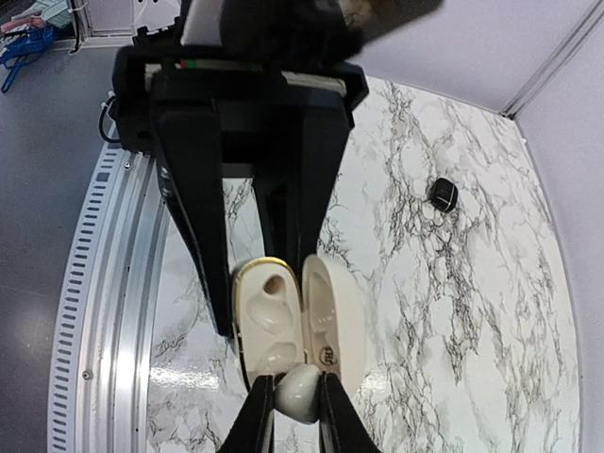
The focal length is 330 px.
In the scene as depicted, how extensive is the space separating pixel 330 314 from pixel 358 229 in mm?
341

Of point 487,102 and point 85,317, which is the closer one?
point 85,317

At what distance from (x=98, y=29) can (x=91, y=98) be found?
0.729ft

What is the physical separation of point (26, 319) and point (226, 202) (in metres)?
0.305

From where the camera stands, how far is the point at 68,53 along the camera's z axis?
47.8 centimetres

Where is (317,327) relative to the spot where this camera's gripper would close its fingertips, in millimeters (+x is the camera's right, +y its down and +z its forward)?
(7, -17, 13)

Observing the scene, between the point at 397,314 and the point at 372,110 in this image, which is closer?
the point at 397,314

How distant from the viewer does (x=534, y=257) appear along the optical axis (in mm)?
480

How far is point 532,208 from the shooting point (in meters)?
0.530

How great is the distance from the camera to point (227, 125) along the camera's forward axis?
112 millimetres

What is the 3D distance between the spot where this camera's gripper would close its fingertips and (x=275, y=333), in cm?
2.0

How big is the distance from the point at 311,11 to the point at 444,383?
0.438 m

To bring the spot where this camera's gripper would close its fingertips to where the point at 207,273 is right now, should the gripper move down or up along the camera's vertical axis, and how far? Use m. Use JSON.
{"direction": "up", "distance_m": 0.036}

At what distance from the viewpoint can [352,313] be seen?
95mm

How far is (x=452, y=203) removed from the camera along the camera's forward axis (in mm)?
460

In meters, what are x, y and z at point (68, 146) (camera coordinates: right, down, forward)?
(-0.340, -0.117, 0.400)

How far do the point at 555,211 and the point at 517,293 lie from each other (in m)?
0.270

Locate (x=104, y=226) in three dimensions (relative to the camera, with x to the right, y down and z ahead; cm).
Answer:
(-24.0, 0.2, 36.4)

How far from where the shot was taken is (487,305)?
420mm

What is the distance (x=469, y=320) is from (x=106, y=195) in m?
0.528

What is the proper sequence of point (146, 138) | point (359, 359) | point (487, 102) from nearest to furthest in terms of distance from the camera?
point (359, 359) → point (146, 138) → point (487, 102)

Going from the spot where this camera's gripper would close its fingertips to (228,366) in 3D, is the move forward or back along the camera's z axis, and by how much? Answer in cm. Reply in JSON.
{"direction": "forward", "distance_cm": 23.4}

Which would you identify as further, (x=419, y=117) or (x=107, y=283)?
(x=419, y=117)

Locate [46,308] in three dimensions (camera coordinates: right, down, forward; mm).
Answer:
(-300, 101, 308)

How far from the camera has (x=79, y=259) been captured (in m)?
0.341

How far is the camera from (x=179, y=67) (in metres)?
0.098

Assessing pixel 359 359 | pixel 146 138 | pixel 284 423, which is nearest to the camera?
pixel 359 359
